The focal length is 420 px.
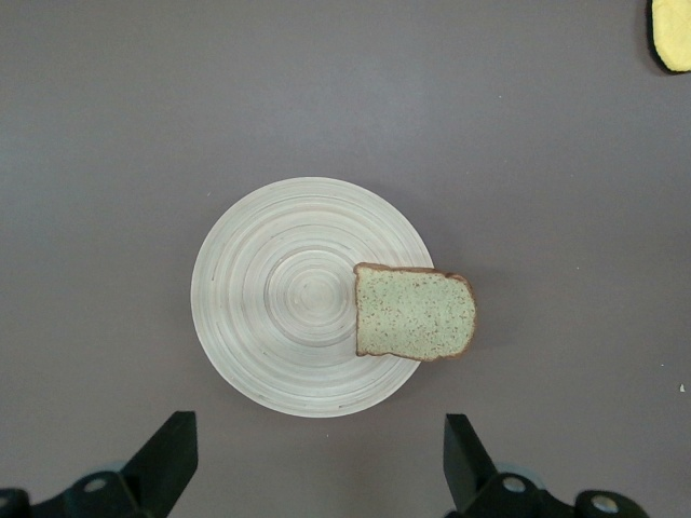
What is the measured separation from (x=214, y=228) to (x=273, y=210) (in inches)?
2.83

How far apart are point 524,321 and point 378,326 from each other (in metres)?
0.196

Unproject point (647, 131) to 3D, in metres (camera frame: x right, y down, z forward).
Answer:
(0.360, -0.160, 0.500)

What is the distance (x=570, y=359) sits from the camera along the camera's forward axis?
552 millimetres

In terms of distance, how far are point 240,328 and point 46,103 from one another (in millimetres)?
358

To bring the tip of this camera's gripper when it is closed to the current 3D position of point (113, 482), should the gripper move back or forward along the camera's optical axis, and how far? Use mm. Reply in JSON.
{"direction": "back", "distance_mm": 60}

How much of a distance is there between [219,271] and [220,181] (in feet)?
0.364

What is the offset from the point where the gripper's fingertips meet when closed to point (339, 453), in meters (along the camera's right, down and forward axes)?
(-0.003, 0.203, 0.416)

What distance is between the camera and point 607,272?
1.741 ft

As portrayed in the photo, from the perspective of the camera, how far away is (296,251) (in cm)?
51.9

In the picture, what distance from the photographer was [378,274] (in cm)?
49.6

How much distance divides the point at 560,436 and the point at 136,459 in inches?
23.73

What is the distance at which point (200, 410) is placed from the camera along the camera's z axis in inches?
22.47

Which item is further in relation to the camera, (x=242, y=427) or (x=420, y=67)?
(x=242, y=427)

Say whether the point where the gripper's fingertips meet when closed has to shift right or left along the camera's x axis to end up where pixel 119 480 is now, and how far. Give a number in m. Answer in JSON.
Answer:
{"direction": "left", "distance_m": 0.048}

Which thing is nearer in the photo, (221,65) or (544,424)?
(221,65)

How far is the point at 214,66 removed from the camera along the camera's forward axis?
491mm

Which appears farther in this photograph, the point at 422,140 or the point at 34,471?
the point at 34,471

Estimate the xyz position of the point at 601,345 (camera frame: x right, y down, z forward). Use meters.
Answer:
(0.334, 0.108, 0.548)

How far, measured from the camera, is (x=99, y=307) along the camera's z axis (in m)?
0.545

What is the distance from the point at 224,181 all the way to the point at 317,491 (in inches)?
17.53

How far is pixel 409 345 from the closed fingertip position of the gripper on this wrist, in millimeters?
344

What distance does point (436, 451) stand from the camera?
578mm

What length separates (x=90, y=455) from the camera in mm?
582

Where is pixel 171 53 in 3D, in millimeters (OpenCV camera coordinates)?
(-209, -248, 489)
